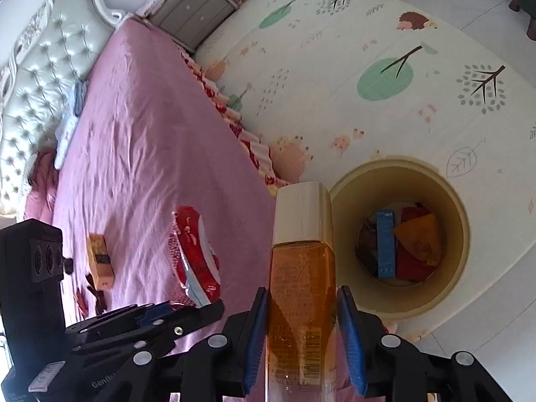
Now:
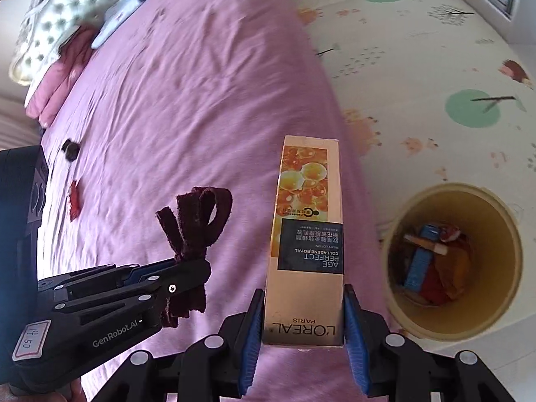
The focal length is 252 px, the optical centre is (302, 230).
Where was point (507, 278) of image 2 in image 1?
[459, 230]
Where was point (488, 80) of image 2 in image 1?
[390, 44]
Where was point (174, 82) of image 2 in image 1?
[108, 193]
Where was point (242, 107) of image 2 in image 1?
[143, 201]
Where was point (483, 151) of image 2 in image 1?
[409, 114]
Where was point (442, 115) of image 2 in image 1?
[357, 102]
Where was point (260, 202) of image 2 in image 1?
[164, 264]
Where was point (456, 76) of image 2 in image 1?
[358, 57]
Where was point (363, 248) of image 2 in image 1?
[244, 270]
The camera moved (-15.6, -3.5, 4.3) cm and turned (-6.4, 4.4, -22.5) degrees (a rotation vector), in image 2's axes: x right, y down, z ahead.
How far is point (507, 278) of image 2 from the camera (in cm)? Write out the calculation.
Match in image 1: (459, 230)
Lens distortion: too large to triangulate
Depth ≈ 35.1 cm
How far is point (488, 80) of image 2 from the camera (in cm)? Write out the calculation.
Match in image 1: (390, 44)
Lens distortion: too large to triangulate
Depth ≈ 58.4 cm
